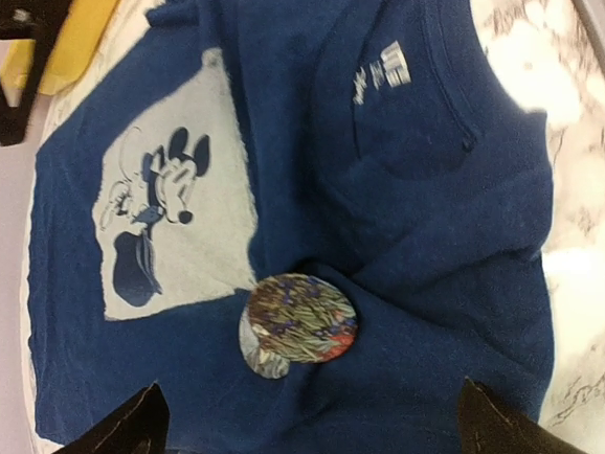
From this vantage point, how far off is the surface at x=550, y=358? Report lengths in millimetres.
About 105 millimetres.
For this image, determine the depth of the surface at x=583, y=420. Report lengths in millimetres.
About 94 millimetres from the camera.
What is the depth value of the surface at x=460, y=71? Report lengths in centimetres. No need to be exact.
Somewhere near 14 centimetres.
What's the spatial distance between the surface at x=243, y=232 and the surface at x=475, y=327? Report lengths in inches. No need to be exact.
Just about 5 inches.
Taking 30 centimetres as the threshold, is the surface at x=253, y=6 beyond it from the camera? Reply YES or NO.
NO
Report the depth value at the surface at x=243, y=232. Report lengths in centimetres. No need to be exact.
The camera is 19 centimetres from the surface at x=243, y=232.
